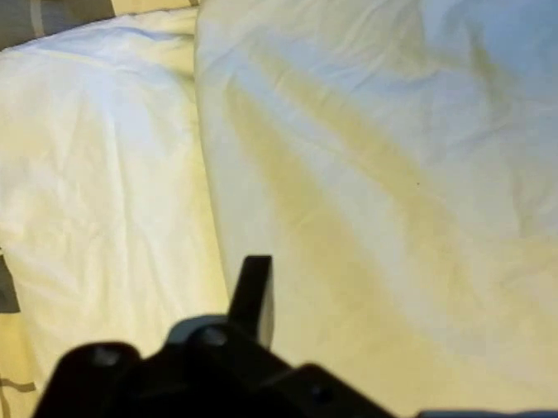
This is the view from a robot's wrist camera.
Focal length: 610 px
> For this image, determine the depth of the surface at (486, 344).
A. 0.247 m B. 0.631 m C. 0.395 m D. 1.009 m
C. 0.395 m
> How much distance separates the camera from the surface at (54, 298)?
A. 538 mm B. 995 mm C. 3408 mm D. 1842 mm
A. 538 mm
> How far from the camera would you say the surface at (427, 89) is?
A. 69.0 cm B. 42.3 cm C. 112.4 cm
B. 42.3 cm
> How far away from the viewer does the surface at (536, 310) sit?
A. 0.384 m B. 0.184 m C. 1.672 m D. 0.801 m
A. 0.384 m
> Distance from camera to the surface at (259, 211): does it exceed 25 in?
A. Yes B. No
B. No
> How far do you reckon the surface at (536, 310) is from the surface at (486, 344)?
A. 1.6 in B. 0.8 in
A. 1.6 in
